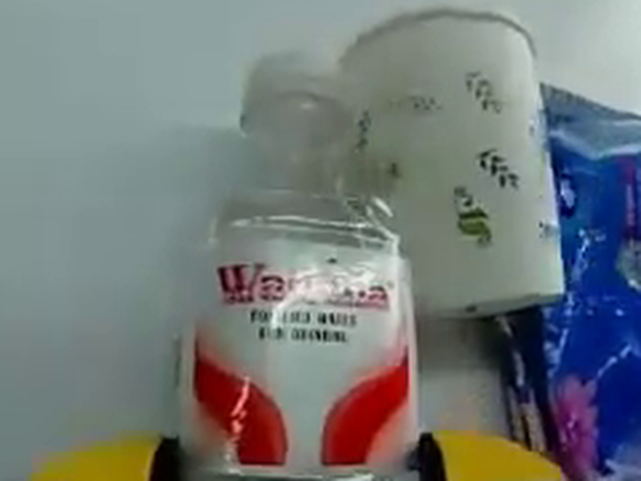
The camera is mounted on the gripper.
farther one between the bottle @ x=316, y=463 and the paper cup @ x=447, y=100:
The paper cup.
